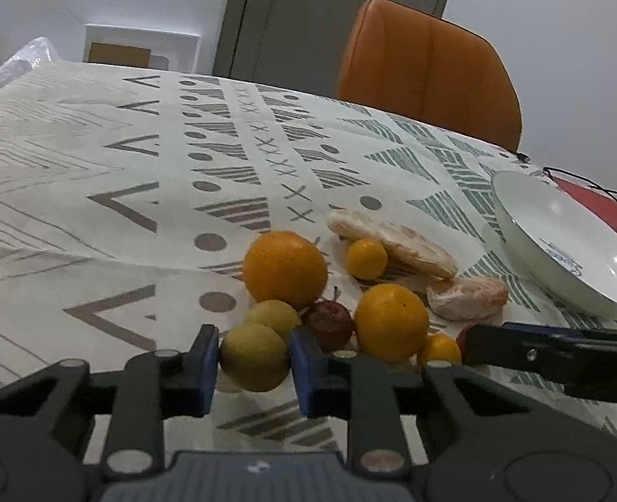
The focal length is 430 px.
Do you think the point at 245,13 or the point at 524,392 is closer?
the point at 524,392

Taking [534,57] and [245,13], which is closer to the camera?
[534,57]

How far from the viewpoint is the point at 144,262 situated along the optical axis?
0.214 meters

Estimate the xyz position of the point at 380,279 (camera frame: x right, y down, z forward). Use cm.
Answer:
(4.5, 1.8, 26.6)

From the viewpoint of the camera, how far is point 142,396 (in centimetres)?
7.8

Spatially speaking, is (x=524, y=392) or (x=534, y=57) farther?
(x=534, y=57)

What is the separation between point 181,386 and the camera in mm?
93

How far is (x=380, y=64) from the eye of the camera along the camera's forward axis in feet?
2.356

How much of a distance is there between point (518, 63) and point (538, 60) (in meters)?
0.093

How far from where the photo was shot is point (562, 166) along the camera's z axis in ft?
3.444

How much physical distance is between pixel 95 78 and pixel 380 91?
1.659ft

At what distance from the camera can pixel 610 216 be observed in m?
0.601

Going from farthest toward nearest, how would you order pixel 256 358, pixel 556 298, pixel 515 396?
pixel 556 298 > pixel 256 358 > pixel 515 396

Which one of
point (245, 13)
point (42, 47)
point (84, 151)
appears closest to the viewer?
point (84, 151)

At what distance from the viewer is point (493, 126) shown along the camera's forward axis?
86.0 centimetres

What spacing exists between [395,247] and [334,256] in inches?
1.51

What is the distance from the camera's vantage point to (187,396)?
9.3 centimetres

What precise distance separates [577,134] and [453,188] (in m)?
0.885

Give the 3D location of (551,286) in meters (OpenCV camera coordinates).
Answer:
(0.192, 0.030, 0.300)

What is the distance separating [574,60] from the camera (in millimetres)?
982

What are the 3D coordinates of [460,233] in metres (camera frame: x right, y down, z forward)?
(0.126, -0.013, 0.343)

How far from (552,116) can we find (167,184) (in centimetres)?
121.4

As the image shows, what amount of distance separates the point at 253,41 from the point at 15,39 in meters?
0.970
